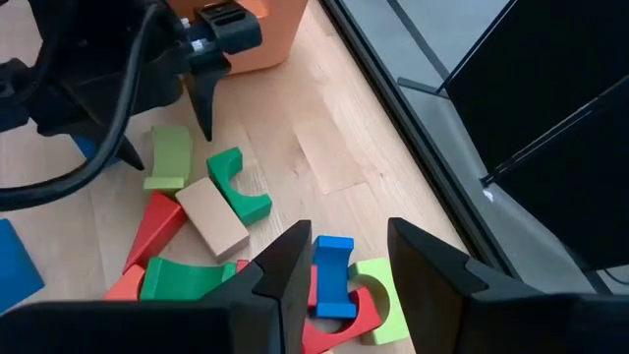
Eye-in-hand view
Operator: Tapping the red block near (164, 217) on its left side as the camera sees it: will that move the red block near (164, 217) away from the blue block near (332, 247)?
Robot: no
Operator: A point one quarter of the way from the red block near (164, 217) toward the blue block near (332, 247) lies on which side of the red block near (164, 217), left or right?
Robot: right
